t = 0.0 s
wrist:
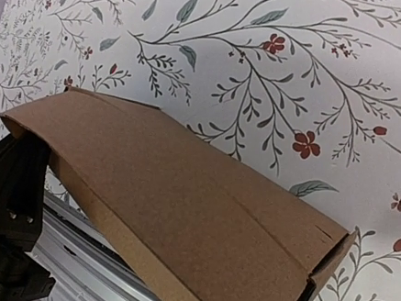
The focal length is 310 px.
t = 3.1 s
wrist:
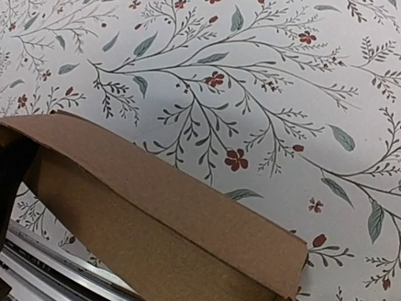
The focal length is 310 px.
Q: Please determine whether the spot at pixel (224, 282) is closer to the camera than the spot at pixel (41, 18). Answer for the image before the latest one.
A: yes
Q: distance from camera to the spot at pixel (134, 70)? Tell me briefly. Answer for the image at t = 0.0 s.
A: Looks like 27.8 cm.
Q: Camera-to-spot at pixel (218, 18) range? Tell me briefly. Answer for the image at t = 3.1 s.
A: 28.1 cm, roughly.
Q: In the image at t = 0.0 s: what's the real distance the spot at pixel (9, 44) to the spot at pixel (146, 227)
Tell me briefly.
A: I get 53.8 cm.
